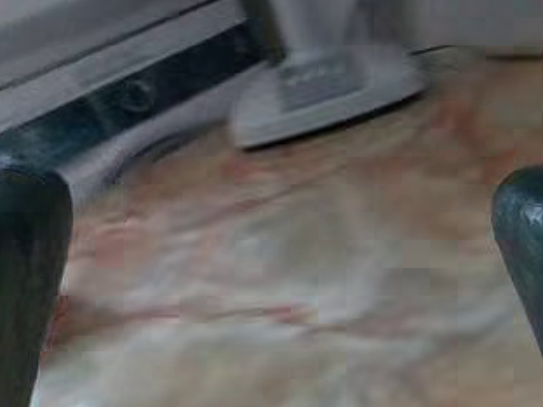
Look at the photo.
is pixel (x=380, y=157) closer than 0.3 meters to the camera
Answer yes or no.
no
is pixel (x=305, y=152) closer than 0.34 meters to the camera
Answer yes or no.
no
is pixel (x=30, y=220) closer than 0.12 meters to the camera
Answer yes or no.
yes
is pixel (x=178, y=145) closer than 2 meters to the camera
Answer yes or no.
yes
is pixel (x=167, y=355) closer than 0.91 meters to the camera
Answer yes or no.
yes
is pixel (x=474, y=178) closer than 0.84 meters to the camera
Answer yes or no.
yes
